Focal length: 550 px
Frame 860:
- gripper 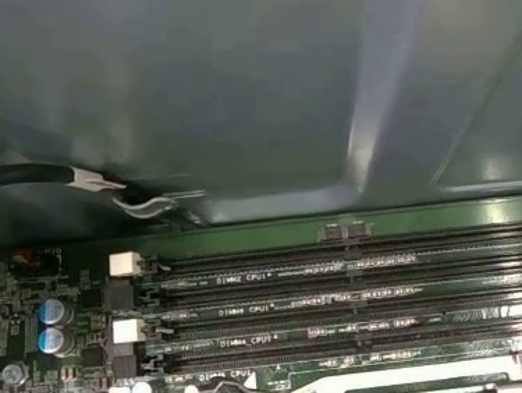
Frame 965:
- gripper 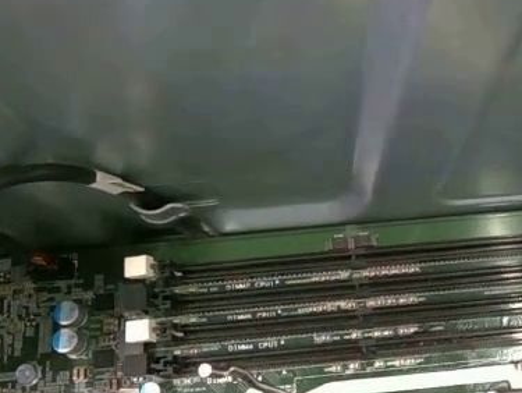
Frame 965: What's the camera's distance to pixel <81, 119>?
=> around 0.13 metres
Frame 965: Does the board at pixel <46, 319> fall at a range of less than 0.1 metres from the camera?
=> no
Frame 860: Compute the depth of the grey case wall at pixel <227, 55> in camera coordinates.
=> around 0.10 metres
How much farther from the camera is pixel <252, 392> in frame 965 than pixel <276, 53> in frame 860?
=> 0.07 metres
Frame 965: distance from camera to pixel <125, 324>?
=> around 0.18 metres
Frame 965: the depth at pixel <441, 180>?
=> around 0.17 metres
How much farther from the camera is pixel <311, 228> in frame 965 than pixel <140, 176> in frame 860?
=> 0.04 metres
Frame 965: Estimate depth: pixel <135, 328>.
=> around 0.17 metres
